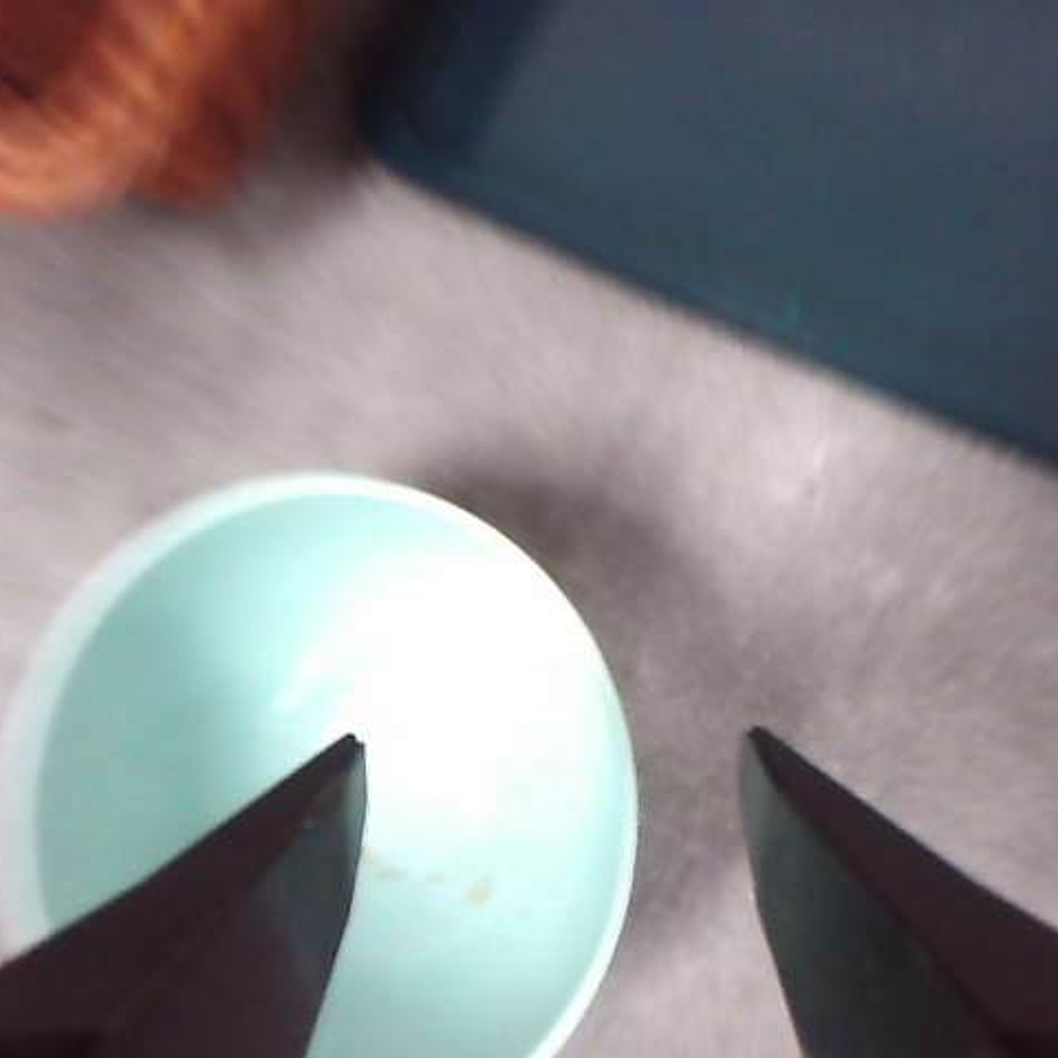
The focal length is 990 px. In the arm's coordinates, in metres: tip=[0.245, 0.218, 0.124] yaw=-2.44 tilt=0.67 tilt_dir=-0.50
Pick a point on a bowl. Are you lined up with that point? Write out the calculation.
Bowl: pixel (298, 611)
Going straight down, the gripper lands at: (633, 770)
Gap right in the picture ≈ -0.080 m
Gap up in the picture ≈ 0.034 m
Picture right, in the arm's axes = (cos(yaw), sin(yaw)) = (cos(-2.44), sin(-2.44)) = (-0.764, -0.645)
Picture up, in the arm's axes = (-sin(yaw), cos(yaw)) = (0.645, -0.764)
Move = gap right × picture right + gap up × picture up = -0.080 × (-0.764, -0.645) + 0.034 × (0.645, -0.764) = (0.083, 0.026) m
Target = tip + move = (0.245, 0.218) + (0.083, 0.026) = (0.328, 0.244) m
Distance to move = √(0.083² + 0.026²) = 0.087 m
Lined up (within 0.02 m)? 0.087 ≥ 0.02, so no
